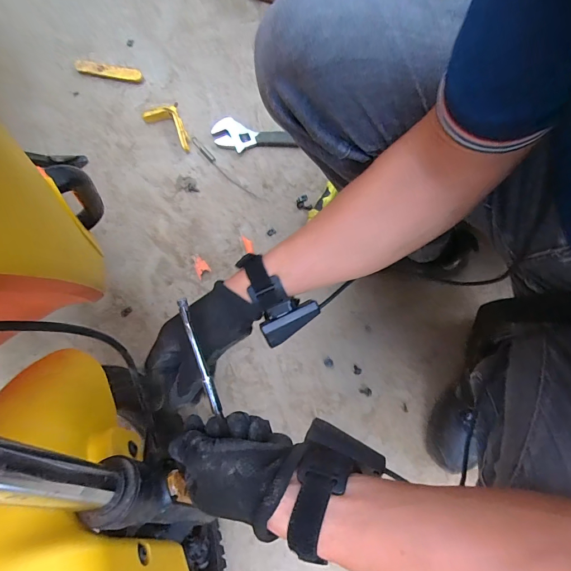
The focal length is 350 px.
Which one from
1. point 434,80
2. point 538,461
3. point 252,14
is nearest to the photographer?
point 538,461

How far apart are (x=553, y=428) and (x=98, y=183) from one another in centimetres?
81.8

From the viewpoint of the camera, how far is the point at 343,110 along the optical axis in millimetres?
306

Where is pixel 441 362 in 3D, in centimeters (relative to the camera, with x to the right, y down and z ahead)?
(28.5, 14.2, 63.8)

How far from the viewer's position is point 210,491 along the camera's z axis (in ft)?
0.86

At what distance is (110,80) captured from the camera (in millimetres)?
773

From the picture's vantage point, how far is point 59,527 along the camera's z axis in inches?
8.54

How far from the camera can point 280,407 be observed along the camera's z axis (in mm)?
611

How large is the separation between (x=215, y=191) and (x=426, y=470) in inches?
25.09

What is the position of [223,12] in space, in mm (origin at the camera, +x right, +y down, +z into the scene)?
(-146, -640, 815)

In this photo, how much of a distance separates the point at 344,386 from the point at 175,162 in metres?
0.56

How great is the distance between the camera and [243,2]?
0.81 metres

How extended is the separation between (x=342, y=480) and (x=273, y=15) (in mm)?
364

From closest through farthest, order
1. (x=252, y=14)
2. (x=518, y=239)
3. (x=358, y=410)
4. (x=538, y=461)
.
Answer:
(x=538, y=461) → (x=518, y=239) → (x=358, y=410) → (x=252, y=14)

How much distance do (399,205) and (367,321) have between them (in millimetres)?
363

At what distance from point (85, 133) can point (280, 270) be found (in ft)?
2.16

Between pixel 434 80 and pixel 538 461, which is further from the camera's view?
pixel 434 80

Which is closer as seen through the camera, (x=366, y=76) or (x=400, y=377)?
(x=366, y=76)

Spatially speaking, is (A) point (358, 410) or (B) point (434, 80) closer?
(B) point (434, 80)

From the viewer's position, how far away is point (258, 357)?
62.3cm

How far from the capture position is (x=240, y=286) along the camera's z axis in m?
0.36

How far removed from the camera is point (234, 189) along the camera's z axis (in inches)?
27.74

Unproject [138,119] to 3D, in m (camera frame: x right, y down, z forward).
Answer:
(-0.313, -0.353, 0.742)
